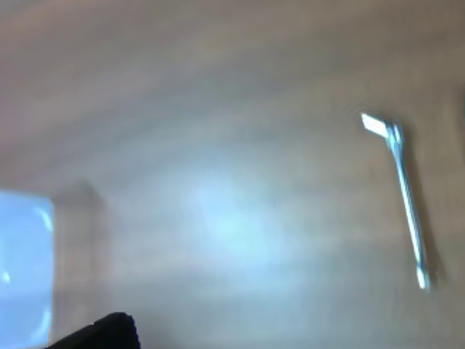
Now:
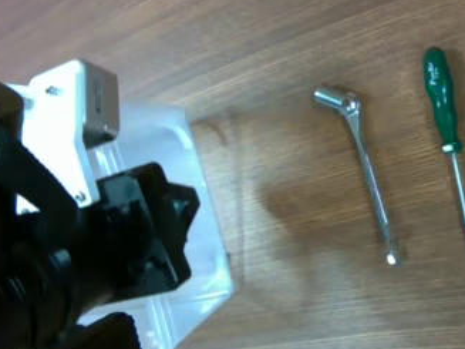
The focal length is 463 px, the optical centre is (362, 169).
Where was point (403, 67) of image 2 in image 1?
[447, 106]
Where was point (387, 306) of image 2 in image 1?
[414, 327]
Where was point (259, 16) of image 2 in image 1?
[319, 51]
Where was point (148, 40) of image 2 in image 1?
[215, 64]
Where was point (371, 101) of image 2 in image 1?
[415, 134]
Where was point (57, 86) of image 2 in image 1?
moved
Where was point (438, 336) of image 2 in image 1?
out of view
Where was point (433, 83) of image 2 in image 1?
out of view
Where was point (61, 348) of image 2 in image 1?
on the gripper
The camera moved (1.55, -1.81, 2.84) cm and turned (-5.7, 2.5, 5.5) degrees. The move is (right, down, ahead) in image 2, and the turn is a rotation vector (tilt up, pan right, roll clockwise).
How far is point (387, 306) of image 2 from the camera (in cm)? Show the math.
In image 1: (414, 327)
Lens distortion: small
Corrected for the turn = (414, 327) rotated by (5.7, -2.5, -5.5) degrees = (405, 272)
Disparity in y = 272 - 306 = -34 px
Pixels from centre = 272 - 169 = 103 px
Depth = (focal length · move down - pixels from centre · move ahead) / disparity = (463 · (-1.81) - 103 · 2.84) / (-34) = (-838.03 - 292.52) / (-34) = -1130.55 / (-34) = 33.3 cm
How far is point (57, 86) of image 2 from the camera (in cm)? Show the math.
In image 1: it moved, so can't triangulate
Depth by eye ≈ 23.4 cm
